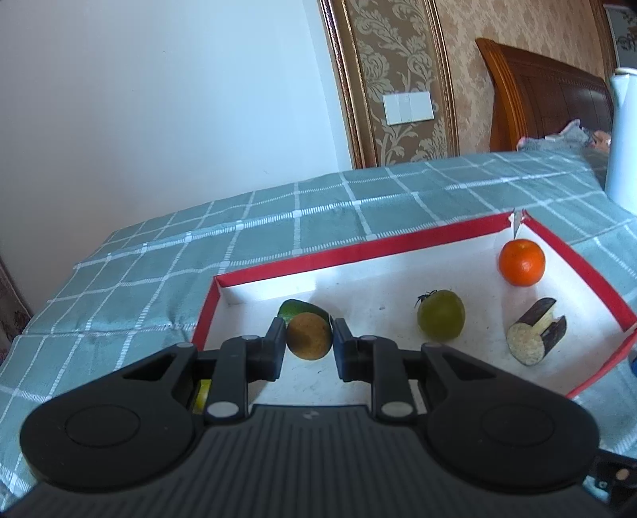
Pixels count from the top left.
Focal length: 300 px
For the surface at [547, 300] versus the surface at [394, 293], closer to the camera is the surface at [547, 300].
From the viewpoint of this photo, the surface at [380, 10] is 61.6cm away.
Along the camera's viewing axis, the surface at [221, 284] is 26.9cm out.
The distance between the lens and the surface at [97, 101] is 57.9cm.
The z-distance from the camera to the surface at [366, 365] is 10.0cm.
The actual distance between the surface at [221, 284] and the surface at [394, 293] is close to 15.7cm.
